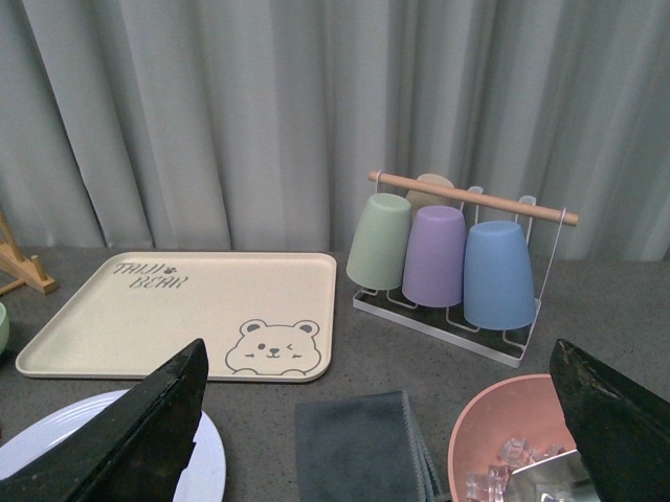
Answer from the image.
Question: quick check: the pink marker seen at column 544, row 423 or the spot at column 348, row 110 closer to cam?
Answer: Not visible.

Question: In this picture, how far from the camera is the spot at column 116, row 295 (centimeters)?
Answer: 62.5

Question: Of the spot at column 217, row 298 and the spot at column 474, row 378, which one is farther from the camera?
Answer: spot at column 217, row 298

